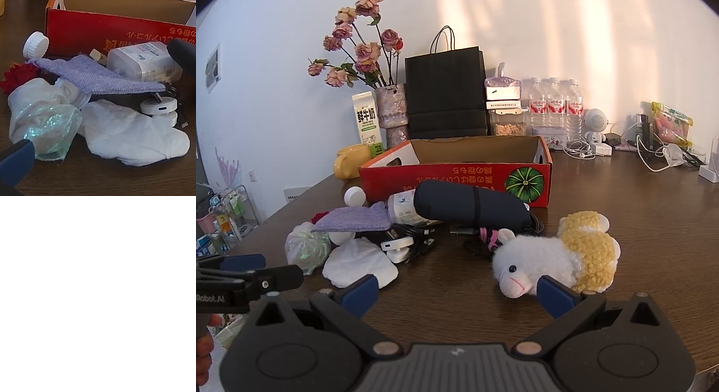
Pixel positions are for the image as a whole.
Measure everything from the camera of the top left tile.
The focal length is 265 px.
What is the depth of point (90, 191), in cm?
19.1
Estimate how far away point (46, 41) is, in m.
0.360
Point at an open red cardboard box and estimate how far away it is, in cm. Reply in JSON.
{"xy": [142, 34], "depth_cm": 38.2}
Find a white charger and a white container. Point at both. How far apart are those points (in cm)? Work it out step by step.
White charger: pixel (160, 106), depth ≈ 27.1 cm
White container: pixel (142, 62), depth ≈ 31.6 cm
Offset across the image ≈ 5.0 cm
Depth offset = 31.6 − 27.1 = 4.5 cm
Distance = √(offset across the image² + depth offset²) = √(5.0² + 4.5²) = 6.7 cm
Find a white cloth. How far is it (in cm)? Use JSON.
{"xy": [135, 136], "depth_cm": 23.9}
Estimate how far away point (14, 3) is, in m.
0.616
